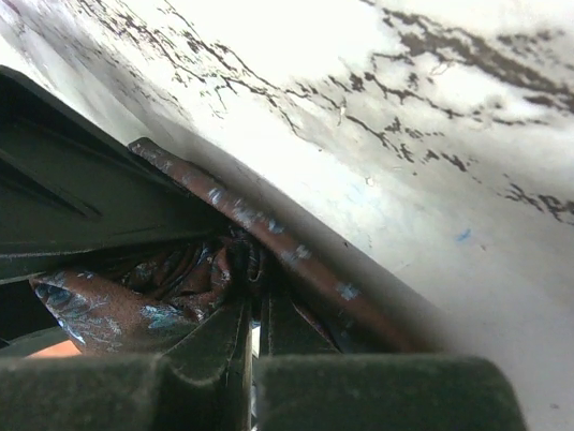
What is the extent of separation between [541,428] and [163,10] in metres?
0.122

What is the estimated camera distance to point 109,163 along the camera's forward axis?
0.130m

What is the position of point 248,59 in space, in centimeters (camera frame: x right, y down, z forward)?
(-0.7, -3.0, 8.1)

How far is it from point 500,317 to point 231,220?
7.8 centimetres

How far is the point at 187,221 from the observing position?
0.409 feet

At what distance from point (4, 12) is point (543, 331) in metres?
0.242

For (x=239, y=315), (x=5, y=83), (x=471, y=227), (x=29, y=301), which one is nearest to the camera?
(x=471, y=227)

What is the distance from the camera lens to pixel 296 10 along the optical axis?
0.210 feet

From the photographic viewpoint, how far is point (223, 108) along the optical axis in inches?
3.97

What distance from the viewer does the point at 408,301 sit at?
3.78 inches

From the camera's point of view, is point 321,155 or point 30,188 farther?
point 30,188

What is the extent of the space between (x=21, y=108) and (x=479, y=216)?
5.23 inches

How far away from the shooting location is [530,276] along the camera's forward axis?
0.064 meters

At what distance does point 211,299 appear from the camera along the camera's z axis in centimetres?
12.0

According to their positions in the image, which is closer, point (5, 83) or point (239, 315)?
point (239, 315)

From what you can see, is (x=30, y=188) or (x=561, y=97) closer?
(x=561, y=97)

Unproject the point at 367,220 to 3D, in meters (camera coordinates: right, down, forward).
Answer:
(0.016, 0.001, 0.087)

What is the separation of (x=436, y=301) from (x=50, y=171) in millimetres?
111

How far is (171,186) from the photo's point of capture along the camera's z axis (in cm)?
13.0

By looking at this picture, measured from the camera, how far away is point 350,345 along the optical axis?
0.118m

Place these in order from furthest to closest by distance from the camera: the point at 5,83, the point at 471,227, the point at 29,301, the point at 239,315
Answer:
1. the point at 29,301
2. the point at 5,83
3. the point at 239,315
4. the point at 471,227

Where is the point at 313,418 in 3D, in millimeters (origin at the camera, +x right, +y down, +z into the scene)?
(2, 15, 30)
